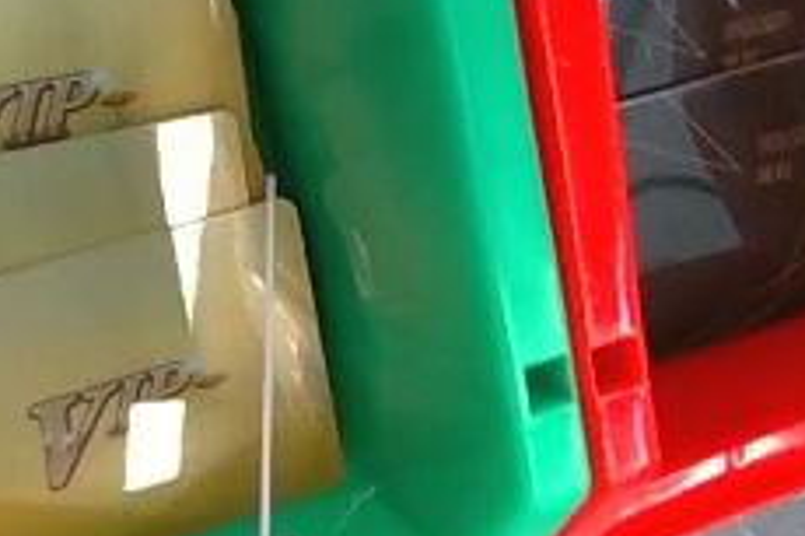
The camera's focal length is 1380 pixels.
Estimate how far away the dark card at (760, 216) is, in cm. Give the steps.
Actual span: about 5.0 cm
Opposite edges: (743, 73), (773, 319)
Apparent span = sqrt((773 - 743)^2 + (319 - 73)^2) = 248 px
Depth = focal length * actual span / apparent span = 1380 * 5.0 / 248 = 27.8 cm
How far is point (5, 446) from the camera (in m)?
0.22
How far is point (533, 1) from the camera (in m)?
0.17
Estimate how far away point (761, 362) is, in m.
0.26
